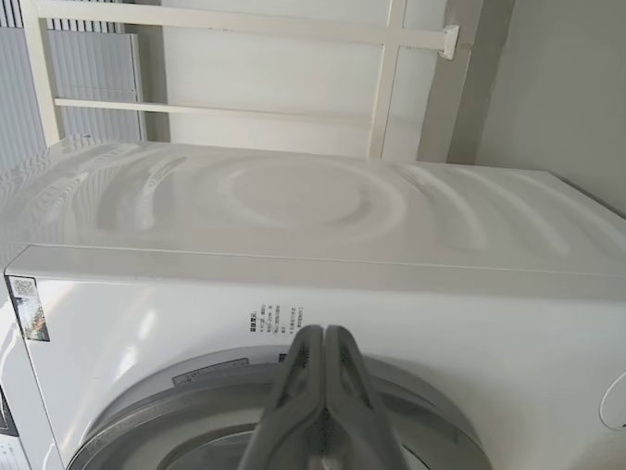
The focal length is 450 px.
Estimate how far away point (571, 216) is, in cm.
54.2
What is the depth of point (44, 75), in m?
0.903
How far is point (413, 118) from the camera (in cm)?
109.9
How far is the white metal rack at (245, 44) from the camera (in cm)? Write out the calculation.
True span ≈ 87.6 cm
Opposite edges: (27, 44), (455, 44)
Span in pixels = 455 − 27 = 428 px
Distance = focal length × true span ÷ span in pixels = 450 × 87.6 ÷ 428 = 92.1 cm
